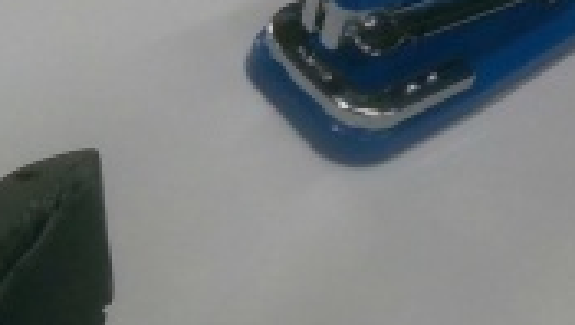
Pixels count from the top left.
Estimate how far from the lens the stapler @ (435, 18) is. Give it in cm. The stapler @ (435, 18) is at a depth of 20.8 cm.
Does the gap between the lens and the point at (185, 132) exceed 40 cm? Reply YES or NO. NO.
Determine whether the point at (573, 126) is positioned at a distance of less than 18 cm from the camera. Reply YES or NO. NO.
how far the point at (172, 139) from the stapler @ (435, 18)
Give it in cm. distance from the point at (172, 139) to the stapler @ (435, 18) is roughly 8.4 cm
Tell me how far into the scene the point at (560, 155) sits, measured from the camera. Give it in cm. Looking through the camera, the point at (560, 155) is about 21.2 cm away.
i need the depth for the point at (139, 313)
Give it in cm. Measured from the camera, the point at (139, 313) is 16.2 cm away.
